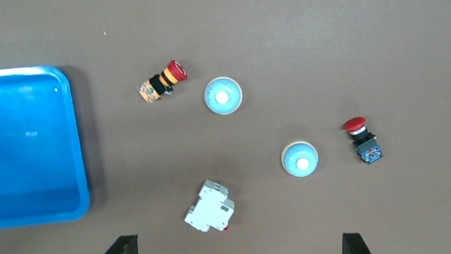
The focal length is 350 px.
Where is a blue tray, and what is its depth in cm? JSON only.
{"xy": [30, 182], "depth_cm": 60.6}
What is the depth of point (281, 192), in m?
0.63
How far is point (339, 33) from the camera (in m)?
0.59
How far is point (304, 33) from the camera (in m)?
0.59
